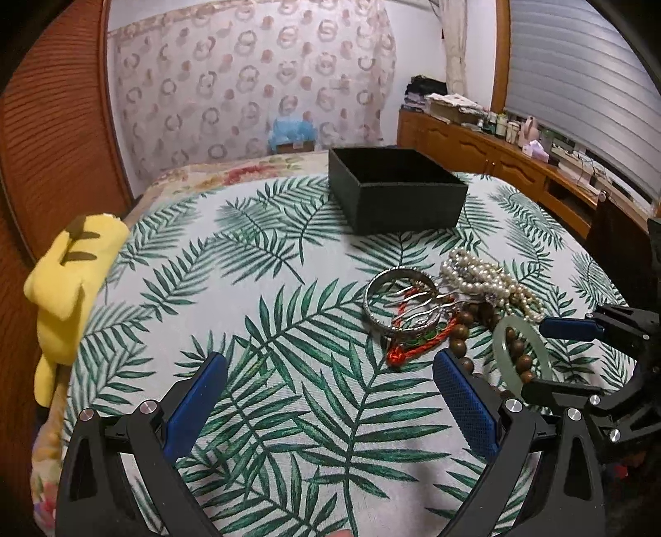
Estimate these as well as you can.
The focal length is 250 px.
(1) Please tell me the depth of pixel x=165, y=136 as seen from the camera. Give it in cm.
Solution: Approximately 146.8 centimetres.
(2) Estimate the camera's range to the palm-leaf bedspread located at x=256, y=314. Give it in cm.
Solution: Estimated at 18.2 centimetres.
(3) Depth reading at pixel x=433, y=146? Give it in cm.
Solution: Pixel x=433, y=146 sits about 164.2 centimetres away.
